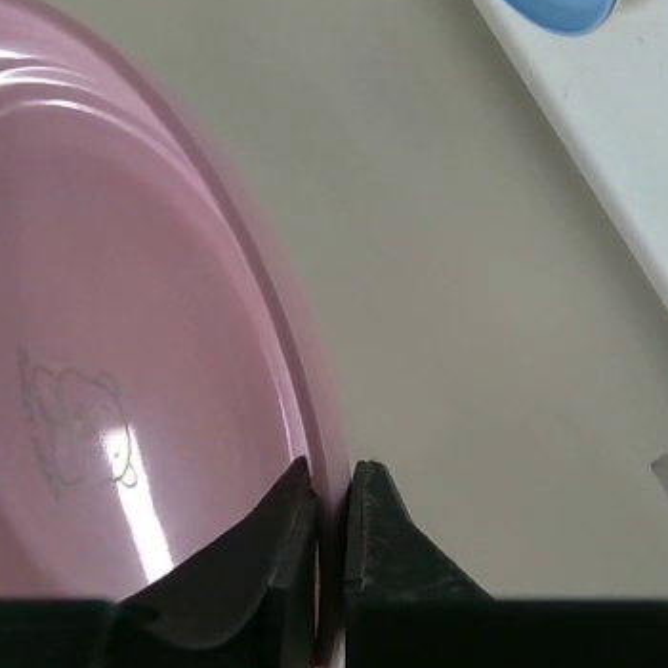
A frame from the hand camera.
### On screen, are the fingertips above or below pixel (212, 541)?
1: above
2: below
1

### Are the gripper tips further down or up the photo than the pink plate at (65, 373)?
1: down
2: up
1

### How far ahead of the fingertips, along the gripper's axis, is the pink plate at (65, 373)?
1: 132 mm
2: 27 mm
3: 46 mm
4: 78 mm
3

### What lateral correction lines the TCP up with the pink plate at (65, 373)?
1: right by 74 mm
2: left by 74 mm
2

